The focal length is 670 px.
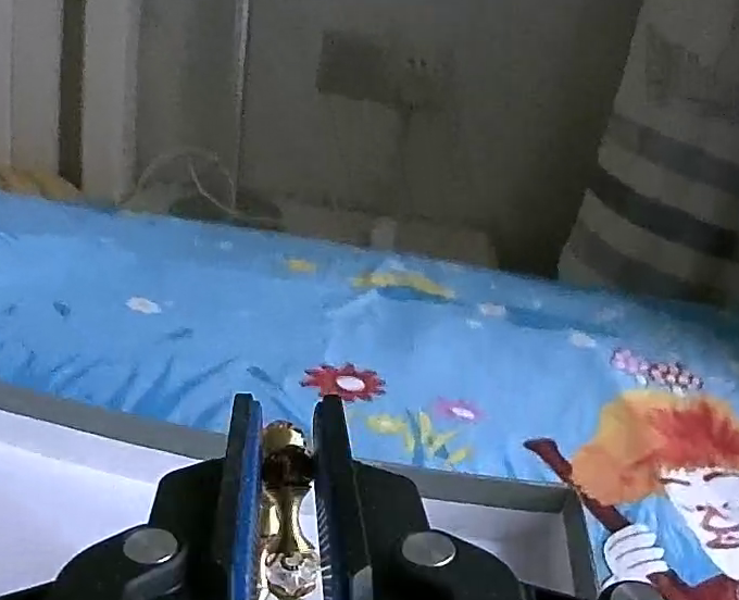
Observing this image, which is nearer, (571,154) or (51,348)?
(51,348)

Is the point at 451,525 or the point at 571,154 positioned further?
the point at 571,154

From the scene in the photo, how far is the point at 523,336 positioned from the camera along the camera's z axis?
1.336 feet

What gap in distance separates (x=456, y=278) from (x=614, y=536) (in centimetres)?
23.3

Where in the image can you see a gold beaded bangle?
(286, 570)

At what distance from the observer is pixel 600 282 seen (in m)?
0.65

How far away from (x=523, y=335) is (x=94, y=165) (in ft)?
2.42

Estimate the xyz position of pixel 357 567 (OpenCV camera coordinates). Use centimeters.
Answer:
(-0.1, 3.3, 7.8)

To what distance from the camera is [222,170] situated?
88.1 cm

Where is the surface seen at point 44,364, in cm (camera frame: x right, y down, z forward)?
(-16.2, 3.5, 30.9)

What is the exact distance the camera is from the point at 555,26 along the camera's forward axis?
2.678 ft

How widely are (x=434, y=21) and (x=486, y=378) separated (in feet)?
2.04

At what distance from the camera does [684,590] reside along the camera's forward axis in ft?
0.78

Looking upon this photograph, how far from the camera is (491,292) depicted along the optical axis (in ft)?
1.48

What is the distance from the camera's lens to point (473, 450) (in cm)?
30.7

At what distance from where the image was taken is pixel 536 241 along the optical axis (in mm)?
952

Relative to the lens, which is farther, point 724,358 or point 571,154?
point 571,154

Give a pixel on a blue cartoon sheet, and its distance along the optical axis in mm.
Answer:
[191,320], 370 mm

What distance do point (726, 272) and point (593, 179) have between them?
0.593 feet
